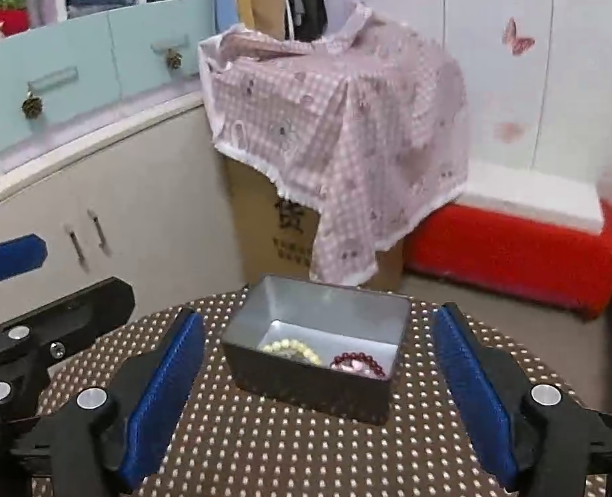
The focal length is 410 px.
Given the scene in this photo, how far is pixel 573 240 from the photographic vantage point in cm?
111.8

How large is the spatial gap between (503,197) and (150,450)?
4.525 feet

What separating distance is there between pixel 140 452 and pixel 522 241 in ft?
4.50

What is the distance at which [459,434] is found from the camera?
0.30 metres

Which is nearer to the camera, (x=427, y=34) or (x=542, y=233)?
(x=542, y=233)

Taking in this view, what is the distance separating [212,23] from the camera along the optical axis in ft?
3.62

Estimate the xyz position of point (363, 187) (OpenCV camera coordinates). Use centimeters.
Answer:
(13.3, -13.8, 93.3)

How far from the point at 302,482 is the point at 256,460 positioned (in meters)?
0.04

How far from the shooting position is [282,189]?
99.3cm

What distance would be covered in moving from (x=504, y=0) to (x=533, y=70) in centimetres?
27.7

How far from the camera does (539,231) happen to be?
117.2 cm

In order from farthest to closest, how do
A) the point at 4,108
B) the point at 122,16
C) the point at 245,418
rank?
the point at 122,16
the point at 4,108
the point at 245,418

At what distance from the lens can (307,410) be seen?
0.34m

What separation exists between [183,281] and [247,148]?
44.7 cm

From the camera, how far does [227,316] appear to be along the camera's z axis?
0.45m

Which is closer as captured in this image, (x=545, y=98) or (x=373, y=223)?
(x=373, y=223)

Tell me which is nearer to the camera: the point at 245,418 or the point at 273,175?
the point at 245,418

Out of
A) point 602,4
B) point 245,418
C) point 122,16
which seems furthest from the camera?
point 602,4

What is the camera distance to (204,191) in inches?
46.37

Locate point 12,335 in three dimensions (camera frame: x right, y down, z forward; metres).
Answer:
(-0.087, 0.028, 0.099)

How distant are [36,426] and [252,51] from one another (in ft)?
3.86

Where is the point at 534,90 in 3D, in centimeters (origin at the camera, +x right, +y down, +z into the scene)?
(83.4, -56.2, 125.3)

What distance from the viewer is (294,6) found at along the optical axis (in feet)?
4.16
